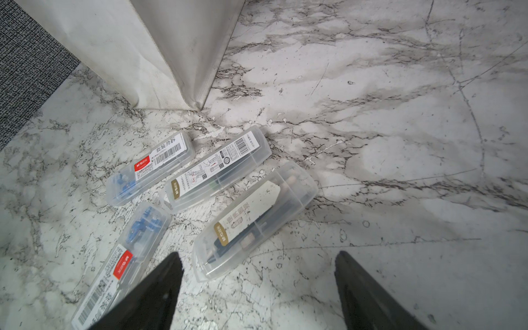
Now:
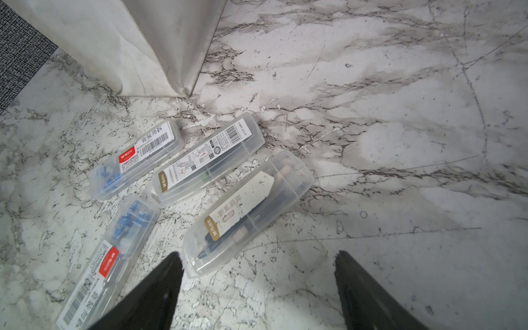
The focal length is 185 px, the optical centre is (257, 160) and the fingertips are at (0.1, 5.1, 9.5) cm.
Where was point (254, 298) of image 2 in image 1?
[260, 303]
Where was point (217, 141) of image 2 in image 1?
[227, 152]
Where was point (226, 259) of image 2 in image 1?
[234, 265]
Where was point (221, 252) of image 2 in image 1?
[229, 257]
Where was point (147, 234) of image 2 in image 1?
[159, 239]
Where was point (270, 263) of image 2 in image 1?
[276, 269]
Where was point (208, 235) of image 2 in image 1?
[217, 241]
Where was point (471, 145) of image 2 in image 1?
[469, 159]
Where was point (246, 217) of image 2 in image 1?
[253, 224]
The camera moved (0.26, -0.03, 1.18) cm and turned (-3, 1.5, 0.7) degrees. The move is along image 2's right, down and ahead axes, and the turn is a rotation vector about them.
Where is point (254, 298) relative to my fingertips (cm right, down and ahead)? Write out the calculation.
Same point in image 1: (260, 303)
Lens distortion: small
With the camera's turn undone = (260, 303) rotated by (3, -1.5, -0.7) degrees = (257, 288)
Parallax in y = 288 - 298 = -10 px
Pixels from centre = 288 - 160 = 128 px
Depth = (focal length · move down - pixels from centre · move ahead) / parallax = (185 · (-0.03) - 128 · 1.18) / (-10) = (-5.55 - 151.04) / (-10) = -156.59 / (-10) = 15.7 cm
Right of the camera ≈ -0.2 cm
Down from the camera ≈ 11.0 cm
From the fingertips = (right, down, depth) - fingertips = (-0.2, 11.0, 15.7) - (0.1, 5.1, 9.5) = (-0.3, 5.9, 6.2) cm
Would the fingertips close on that exact spot? no
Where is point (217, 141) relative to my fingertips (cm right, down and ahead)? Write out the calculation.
Same point in image 1: (227, 152)
Lens distortion: small
With the camera's turn undone = (227, 152) rotated by (3, -1.5, -0.7) degrees = (222, 143)
Parallax in x = 222 - 217 = 5 px, too small to triangulate
Estimated depth ≈ 20.0 cm
Right of the camera ≈ -4.3 cm
Down from the camera ≈ -1.9 cm
From the fingertips = (right, down, depth) - fingertips = (-4.3, -1.9, 20.0) - (0.1, 5.1, 9.5) = (-4.4, -7.0, 10.5) cm
Would the fingertips close on that exact spot? no
